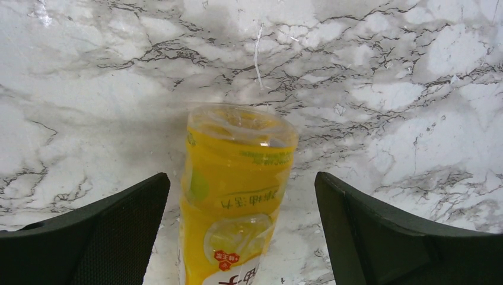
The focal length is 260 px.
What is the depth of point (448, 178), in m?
0.286
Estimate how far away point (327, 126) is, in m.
0.219
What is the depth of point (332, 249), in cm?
12.2
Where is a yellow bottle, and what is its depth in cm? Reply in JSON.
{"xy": [241, 139], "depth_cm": 14.1}
